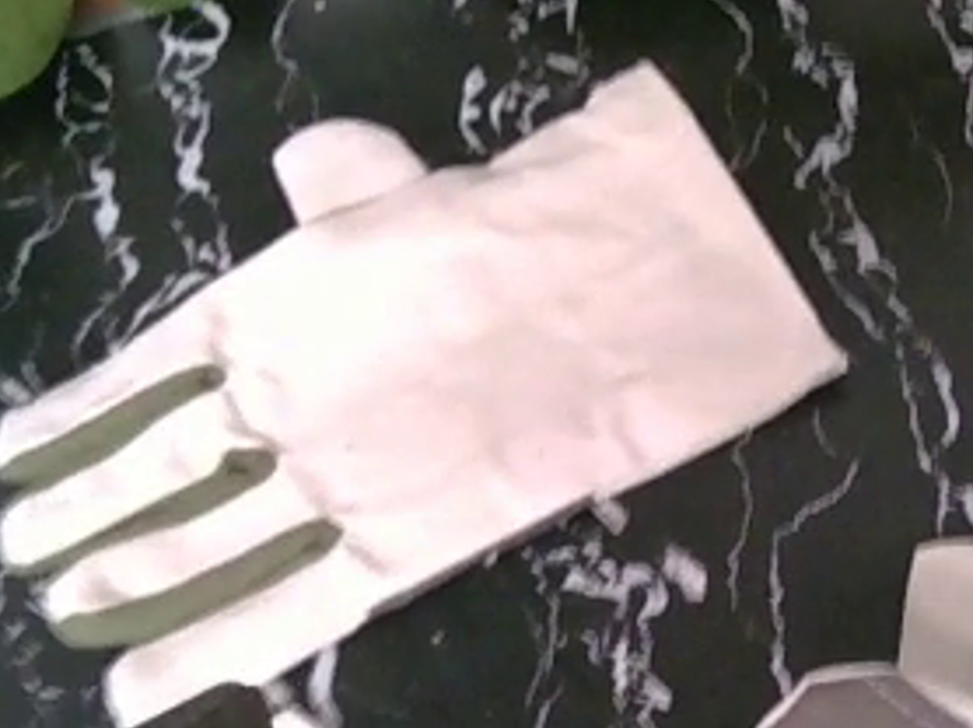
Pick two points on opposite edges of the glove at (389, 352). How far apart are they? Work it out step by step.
Real span ≈ 25.6 cm
Endpoints: (4, 553), (731, 175)
Span in pixels = √((731 − 4)² + (553 − 175)²) = 819 px
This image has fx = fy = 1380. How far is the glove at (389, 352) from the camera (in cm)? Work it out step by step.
Distance = focal length × real span / span in pixels = 1380 × 25.6 / 819 = 43.1 cm
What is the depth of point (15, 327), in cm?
47.4
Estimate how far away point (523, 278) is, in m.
0.437
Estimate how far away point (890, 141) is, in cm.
44.7
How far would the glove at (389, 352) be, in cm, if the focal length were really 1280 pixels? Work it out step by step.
Distance = focal length × real span / span in pixels = 1280 × 25.6 / 819 = 40.0 cm
